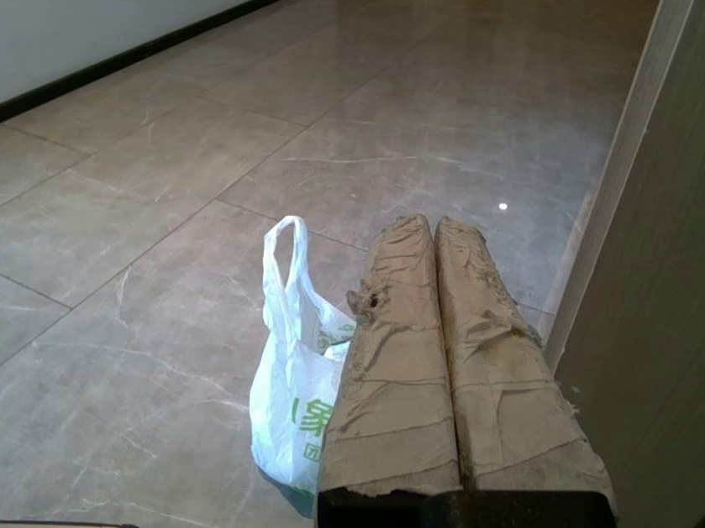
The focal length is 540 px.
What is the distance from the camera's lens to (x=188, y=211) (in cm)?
127.9

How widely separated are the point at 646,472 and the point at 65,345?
3.036ft

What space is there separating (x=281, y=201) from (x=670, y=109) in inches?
42.03

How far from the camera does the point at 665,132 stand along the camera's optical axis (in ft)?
1.052

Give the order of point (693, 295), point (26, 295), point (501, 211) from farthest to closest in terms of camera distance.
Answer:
point (501, 211), point (26, 295), point (693, 295)

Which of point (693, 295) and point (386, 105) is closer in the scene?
point (693, 295)

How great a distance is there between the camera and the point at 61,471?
0.804 metres

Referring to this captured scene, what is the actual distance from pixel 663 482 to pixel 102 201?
1256mm

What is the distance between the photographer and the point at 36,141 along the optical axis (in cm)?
152.6

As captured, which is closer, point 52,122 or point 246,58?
point 52,122

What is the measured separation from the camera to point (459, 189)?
136.0 cm

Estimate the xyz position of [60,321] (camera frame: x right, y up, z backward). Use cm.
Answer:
(-53.4, -10.7, -102.4)

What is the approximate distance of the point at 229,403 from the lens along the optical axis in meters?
0.888

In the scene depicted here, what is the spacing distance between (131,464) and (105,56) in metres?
1.508

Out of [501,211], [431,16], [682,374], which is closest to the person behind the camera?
[682,374]

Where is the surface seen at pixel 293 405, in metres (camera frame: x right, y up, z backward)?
(-0.073, -0.178, -0.683)

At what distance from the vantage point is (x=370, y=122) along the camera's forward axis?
162.2 centimetres

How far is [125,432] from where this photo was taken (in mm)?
850

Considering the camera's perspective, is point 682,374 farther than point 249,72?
No

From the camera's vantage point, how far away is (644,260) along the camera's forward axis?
1.245ft

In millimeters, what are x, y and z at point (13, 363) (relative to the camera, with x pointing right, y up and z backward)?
(-578, -170, -954)

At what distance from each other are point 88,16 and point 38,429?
140.3 cm

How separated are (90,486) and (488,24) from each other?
7.426 ft
